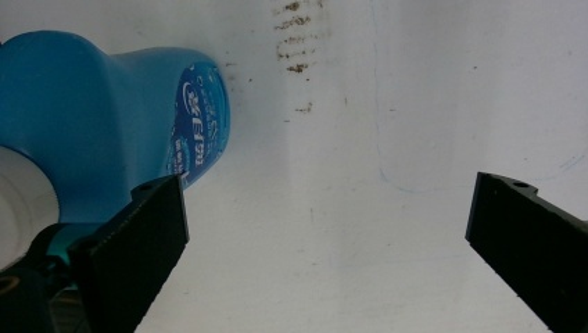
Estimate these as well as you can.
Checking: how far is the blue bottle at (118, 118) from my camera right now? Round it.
approximately 10 centimetres

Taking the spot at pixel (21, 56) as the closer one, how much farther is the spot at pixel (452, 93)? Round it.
approximately 15 centimetres

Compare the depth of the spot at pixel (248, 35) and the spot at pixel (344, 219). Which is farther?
the spot at pixel (344, 219)

